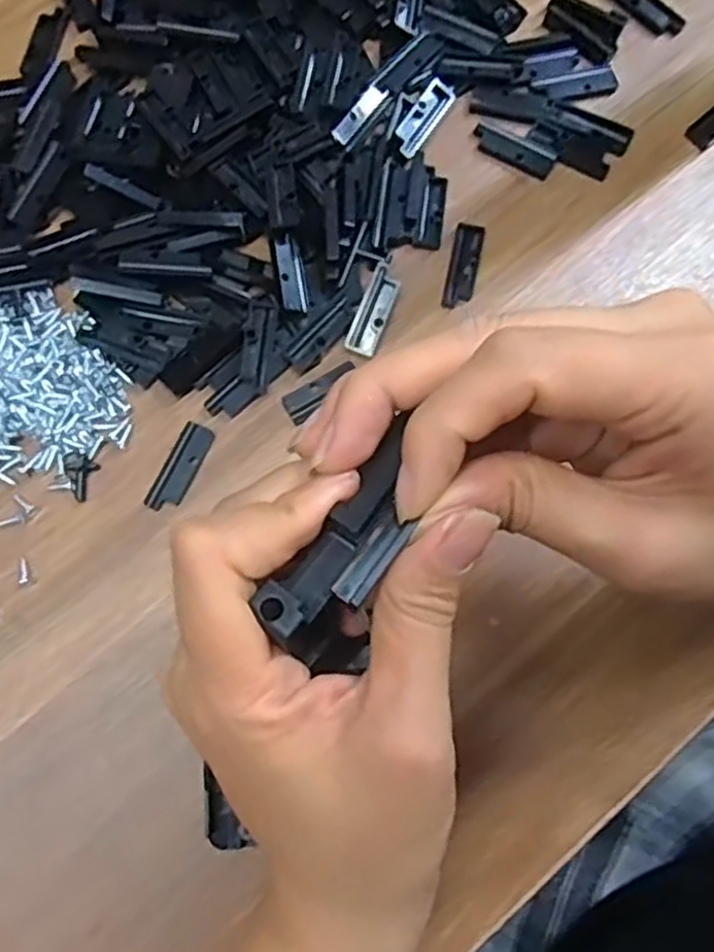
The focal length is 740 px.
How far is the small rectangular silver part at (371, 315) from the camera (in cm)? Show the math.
Edges: (387, 265), (352, 353)
Physical size ≈ 3.7 cm
Size in the image = sqrt((387 - 352)^2 + (353 - 265)^2) = 95 px
Distance from the camera = focal length * physical size / size in the image = 740 * 3.7 / 95 = 28.8 cm
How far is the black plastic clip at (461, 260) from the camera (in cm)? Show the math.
Edges: (469, 223), (452, 309)
Physical size ≈ 3.5 cm
Size in the image = sqrt((469 - 452)^2 + (309 - 223)^2) = 88 px
Distance from the camera = focal length * physical size / size in the image = 740 * 3.5 / 88 = 29.4 cm
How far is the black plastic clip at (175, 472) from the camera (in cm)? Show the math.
Edges: (202, 424), (155, 511)
Physical size ≈ 3.7 cm
Size in the image = sqrt((202 - 155)^2 + (511 - 424)^2) = 99 px
Distance from the camera = focal length * physical size / size in the image = 740 * 3.7 / 99 = 27.7 cm
